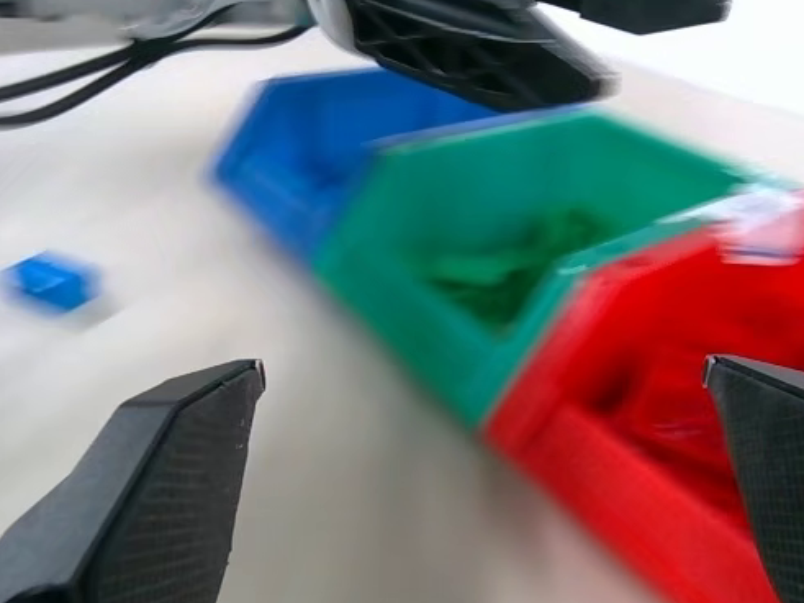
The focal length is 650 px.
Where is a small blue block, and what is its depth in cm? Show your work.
Pixel: (48, 281)
Edges: (42, 303), (57, 258)
Apparent size = √((57 - 42)² + (303 - 258)²) = 47 px
Actual size ≈ 2.2 cm
Depth = focal length × actual size / apparent size = 650 × 2.2 / 47 = 30.4 cm
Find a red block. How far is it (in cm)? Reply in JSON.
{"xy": [580, 395], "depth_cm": 23.1}
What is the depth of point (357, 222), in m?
0.283
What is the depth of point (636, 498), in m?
0.201
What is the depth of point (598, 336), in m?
0.222
